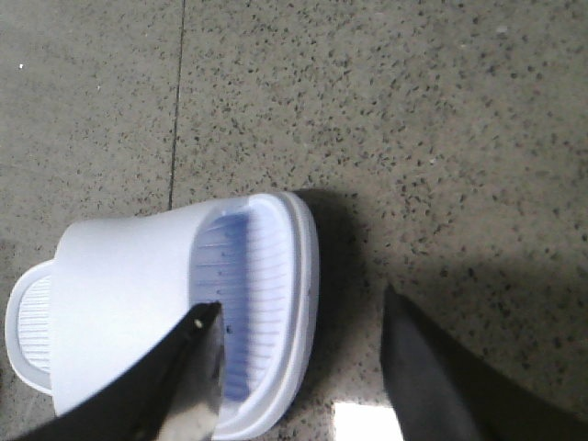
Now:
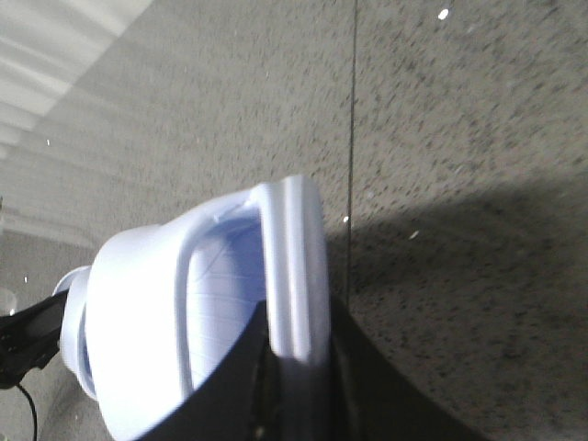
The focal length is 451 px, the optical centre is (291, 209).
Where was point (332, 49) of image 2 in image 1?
[157, 73]
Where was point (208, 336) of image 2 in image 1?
out of view
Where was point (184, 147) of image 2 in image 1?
[15, 161]
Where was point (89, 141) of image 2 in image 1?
out of view
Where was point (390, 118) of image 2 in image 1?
[204, 165]
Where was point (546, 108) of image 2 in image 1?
[329, 180]
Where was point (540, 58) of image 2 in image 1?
[328, 125]
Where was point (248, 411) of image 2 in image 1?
on the gripper
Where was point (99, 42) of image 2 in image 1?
out of view
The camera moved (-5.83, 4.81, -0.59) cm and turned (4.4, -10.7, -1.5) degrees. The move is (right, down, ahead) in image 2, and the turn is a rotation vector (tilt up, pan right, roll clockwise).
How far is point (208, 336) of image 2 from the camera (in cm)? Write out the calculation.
In image 1: out of view, so can't triangulate
Estimated depth: about 21.7 cm
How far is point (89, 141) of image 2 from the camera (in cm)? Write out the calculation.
In image 1: out of view, so can't triangulate
Estimated depth: about 71.5 cm
